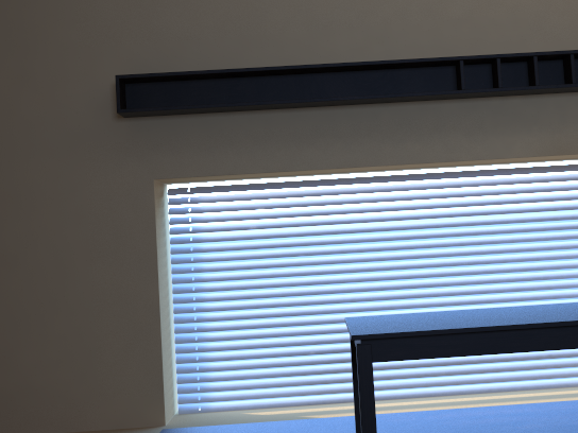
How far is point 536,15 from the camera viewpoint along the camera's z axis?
5430 millimetres

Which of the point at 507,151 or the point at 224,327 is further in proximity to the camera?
the point at 224,327

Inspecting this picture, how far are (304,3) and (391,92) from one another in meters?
0.73

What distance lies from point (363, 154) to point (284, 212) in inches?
26.7

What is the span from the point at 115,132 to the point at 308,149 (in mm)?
1116

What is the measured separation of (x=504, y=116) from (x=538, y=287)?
110 cm

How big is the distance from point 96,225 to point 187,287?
70 centimetres

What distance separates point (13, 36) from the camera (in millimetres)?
5518

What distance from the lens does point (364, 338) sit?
147 inches

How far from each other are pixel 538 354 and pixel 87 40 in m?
3.28

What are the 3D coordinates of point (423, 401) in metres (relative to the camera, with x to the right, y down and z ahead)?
(0.80, 1.09, 5.58)

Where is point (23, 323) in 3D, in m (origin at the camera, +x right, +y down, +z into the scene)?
(-1.49, 0.60, 5.47)

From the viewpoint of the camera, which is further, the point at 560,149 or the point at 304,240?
the point at 304,240

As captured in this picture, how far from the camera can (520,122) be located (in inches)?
213

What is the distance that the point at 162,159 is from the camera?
5473mm

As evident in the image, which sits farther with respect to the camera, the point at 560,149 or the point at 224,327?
the point at 224,327

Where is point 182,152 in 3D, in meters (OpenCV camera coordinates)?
(-0.61, -0.37, 5.47)

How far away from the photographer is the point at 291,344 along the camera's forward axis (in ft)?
18.9

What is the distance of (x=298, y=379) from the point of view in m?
5.78

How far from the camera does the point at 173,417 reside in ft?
18.6

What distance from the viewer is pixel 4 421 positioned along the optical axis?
546cm
